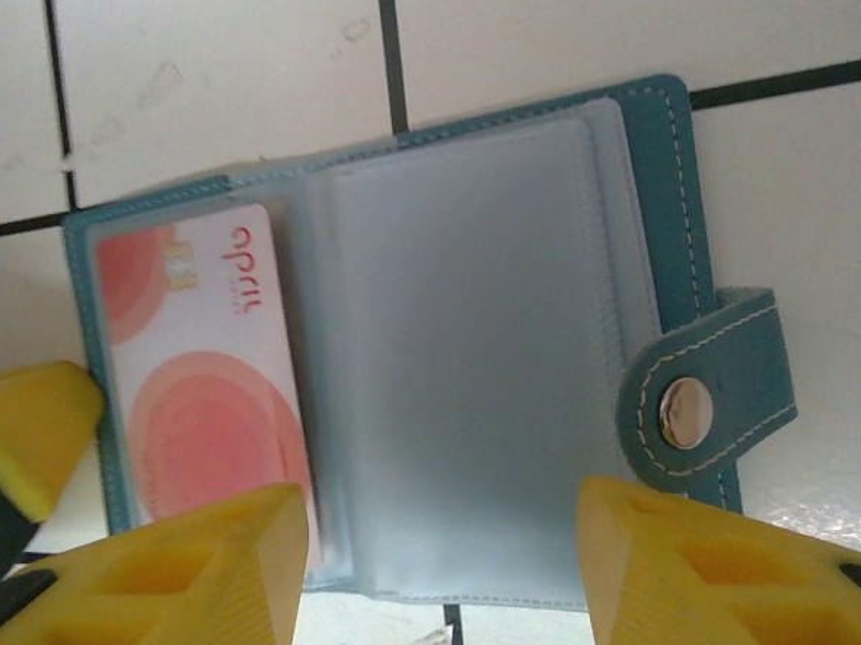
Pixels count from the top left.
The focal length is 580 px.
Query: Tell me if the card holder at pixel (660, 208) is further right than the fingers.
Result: Yes
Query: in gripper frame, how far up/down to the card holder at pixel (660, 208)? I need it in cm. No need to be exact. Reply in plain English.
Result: The up/down move of the end effector in its own frame that lines it up with the card holder at pixel (660, 208) is 4 centimeters up.
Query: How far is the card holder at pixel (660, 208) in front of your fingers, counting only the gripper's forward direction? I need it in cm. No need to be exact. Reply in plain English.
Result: Projected onto the approach axis, the distance from the fingertips to the card holder at pixel (660, 208) comes to 4 centimeters.
